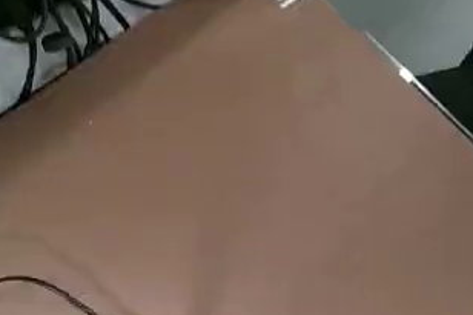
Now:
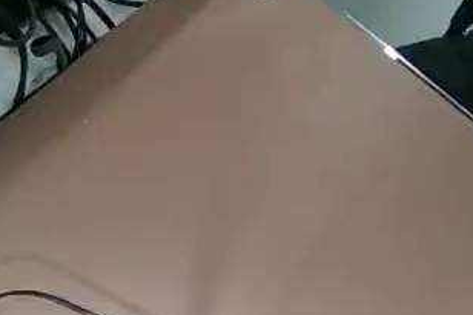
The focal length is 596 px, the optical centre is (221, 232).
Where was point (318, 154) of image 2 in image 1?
[323, 174]
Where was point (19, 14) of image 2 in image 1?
[31, 8]
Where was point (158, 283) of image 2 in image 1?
[148, 292]
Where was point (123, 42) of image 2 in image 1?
[137, 43]
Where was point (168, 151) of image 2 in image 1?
[170, 158]
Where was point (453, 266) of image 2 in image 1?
[450, 300]
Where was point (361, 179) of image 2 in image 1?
[364, 202]
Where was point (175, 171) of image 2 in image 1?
[176, 179]
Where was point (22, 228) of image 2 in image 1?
[16, 225]
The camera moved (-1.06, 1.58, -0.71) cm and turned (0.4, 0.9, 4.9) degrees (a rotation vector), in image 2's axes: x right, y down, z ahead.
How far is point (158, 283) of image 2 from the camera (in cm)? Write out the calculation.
In image 1: (148, 292)
Lens distortion: small
Without the rotation = (148, 292) rotated by (-0.4, -0.9, -4.9) degrees = (144, 303)
Shift in y = 303 - 283 = 20 px
Pixels from centre = 303 - 232 = 71 px
Depth = (focal length × move down - pixels from centre × move ahead) / shift = (596 × 1.58 - 71 × (-0.71)) / 20 = (941.68 - (-50.41)) / 20 = 992.09 / 20 = 49.6 cm
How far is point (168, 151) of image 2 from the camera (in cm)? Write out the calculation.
In image 1: (170, 158)
Lens distortion: small
Without the rotation = (170, 158) rotated by (-0.4, -0.9, -4.9) degrees = (155, 167)
Shift in y = 167 - 151 = 16 px
Pixels from centre = 167 - 232 = -65 px
Depth = (focal length × move down - pixels from centre × move ahead) / shift = (596 × 1.58 - (-65) × (-0.71)) / 16 = (941.68 - 46.15) / 16 = 895.53 / 16 = 56.0 cm
